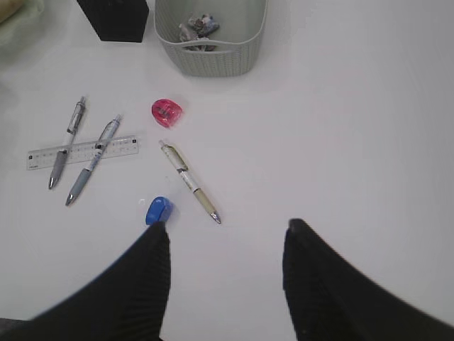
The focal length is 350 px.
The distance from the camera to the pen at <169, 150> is 49.3 cm.
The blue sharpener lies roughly 32.8 cm from the fingertips.
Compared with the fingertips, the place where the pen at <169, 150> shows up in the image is higher.
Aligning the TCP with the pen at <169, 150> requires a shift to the left.
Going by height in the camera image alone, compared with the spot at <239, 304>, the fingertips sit higher.
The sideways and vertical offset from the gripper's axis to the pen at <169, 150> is 7.3 cm to the left and 12.3 cm down.
